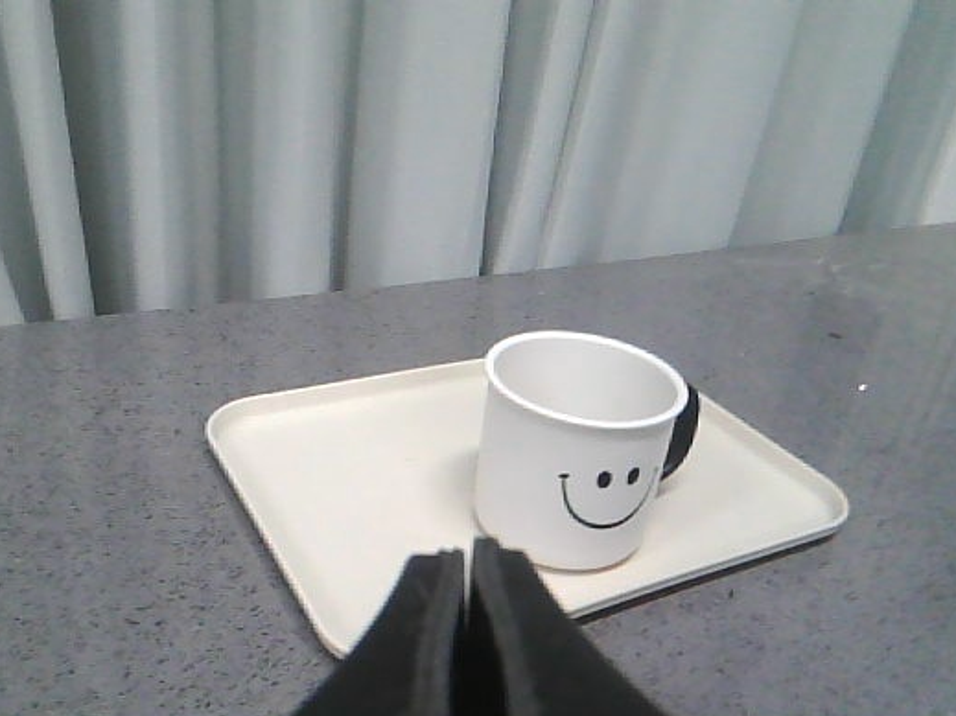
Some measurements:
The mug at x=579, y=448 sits 38 centimeters from the camera.
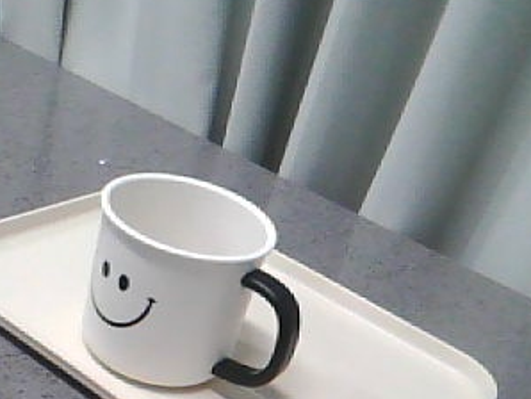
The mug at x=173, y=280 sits 43 centimeters from the camera.
